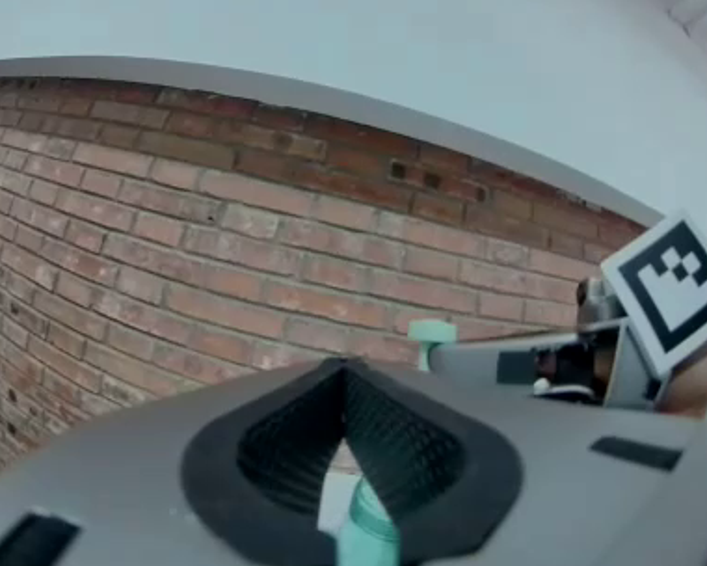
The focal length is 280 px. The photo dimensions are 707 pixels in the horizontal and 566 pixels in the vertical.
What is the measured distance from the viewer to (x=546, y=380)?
145mm

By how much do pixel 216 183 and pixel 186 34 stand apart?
0.292 metres

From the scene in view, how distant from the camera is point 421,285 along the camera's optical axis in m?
0.550

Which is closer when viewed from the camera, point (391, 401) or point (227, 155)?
point (391, 401)

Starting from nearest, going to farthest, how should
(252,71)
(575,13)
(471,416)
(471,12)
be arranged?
(471,416) < (252,71) < (471,12) < (575,13)

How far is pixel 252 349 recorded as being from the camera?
0.512 m

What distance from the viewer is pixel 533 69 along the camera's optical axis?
0.420 metres

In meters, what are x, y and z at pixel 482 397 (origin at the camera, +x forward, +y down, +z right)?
(0.082, 0.036, 0.039)

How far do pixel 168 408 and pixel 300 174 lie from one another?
0.509m

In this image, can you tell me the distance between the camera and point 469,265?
0.563m

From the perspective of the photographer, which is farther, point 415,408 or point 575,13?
point 575,13

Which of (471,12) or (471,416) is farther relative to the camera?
(471,12)

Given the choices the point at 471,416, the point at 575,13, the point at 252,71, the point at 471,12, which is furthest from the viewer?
the point at 575,13

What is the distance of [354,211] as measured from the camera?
0.528m

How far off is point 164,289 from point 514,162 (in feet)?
2.412

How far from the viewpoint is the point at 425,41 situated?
0.387 m

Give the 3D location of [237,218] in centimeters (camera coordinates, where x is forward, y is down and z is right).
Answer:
(49.9, -11.7, -22.3)

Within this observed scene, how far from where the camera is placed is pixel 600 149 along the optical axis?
44.7 centimetres

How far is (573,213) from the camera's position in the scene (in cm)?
59.9

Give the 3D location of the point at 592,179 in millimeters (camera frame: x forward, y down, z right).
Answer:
(455, -189, 501)

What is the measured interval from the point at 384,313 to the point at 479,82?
471 millimetres

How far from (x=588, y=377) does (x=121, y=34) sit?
798mm

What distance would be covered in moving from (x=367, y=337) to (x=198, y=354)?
32.2 centimetres
